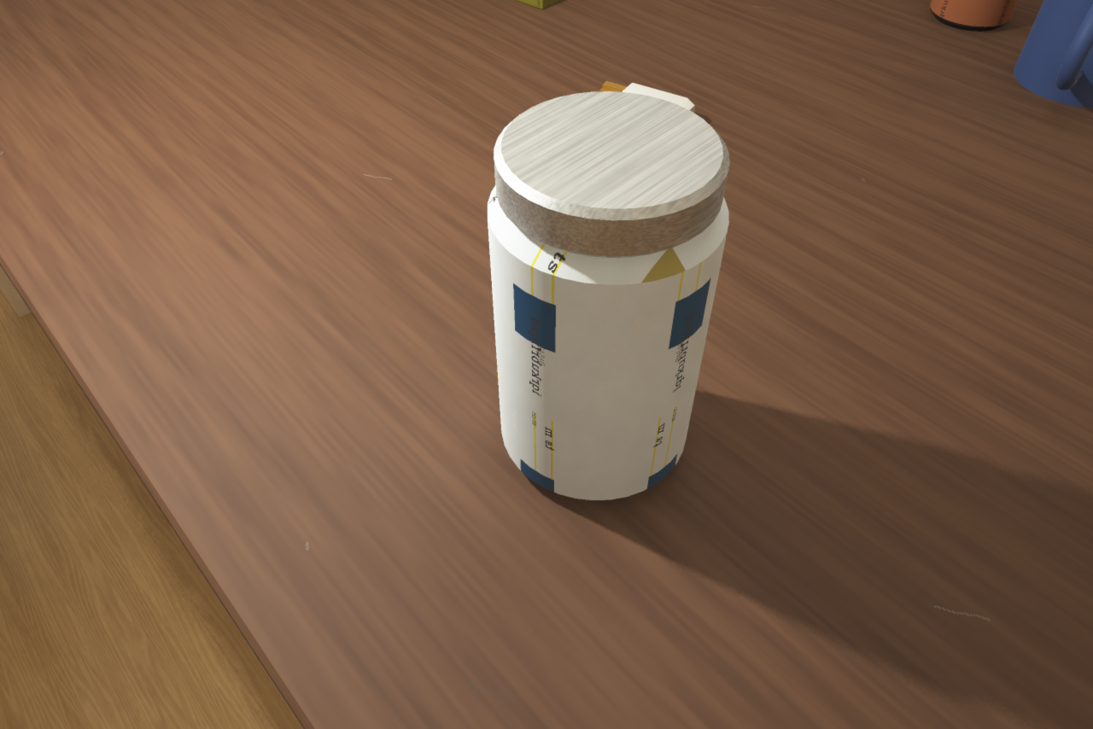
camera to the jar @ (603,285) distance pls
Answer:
20.4 centimeters
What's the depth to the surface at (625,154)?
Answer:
21.0 centimeters
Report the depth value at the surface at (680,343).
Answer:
22.9 centimeters
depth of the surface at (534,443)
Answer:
26.3 centimeters
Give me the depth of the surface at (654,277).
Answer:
20.5 centimeters
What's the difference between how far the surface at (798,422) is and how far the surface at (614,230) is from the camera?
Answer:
11.0 centimeters
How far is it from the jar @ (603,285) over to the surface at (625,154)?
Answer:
3.6 centimeters
